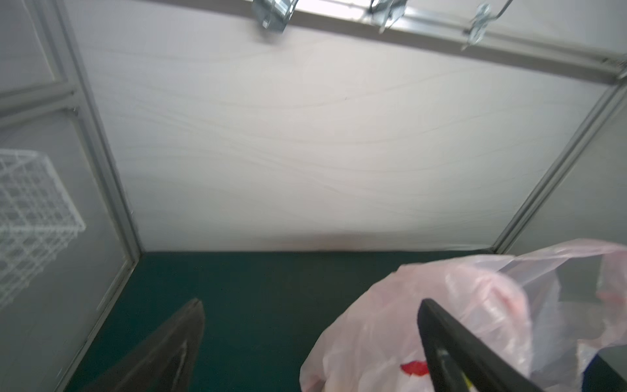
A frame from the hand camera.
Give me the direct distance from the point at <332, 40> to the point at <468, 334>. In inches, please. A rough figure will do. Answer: Approx. 17 inches
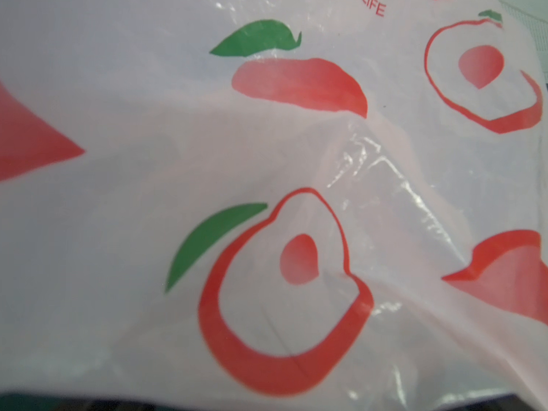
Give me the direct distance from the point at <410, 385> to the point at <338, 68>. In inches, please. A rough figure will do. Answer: Approx. 7 inches
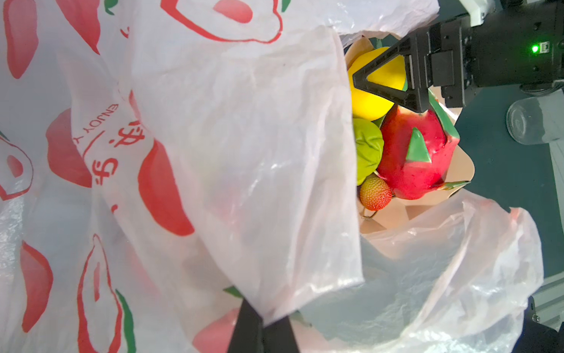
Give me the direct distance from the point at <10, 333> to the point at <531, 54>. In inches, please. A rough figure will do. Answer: Approx. 16 inches
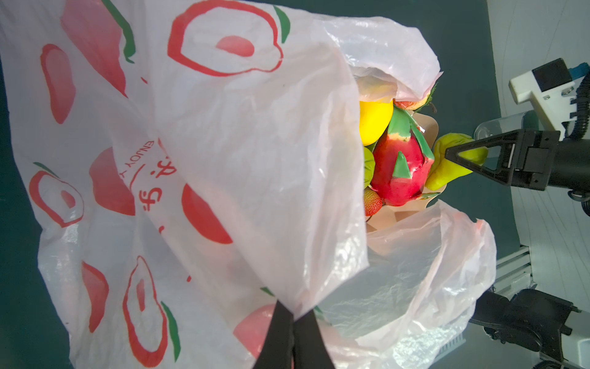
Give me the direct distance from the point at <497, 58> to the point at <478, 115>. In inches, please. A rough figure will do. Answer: Approx. 8 inches
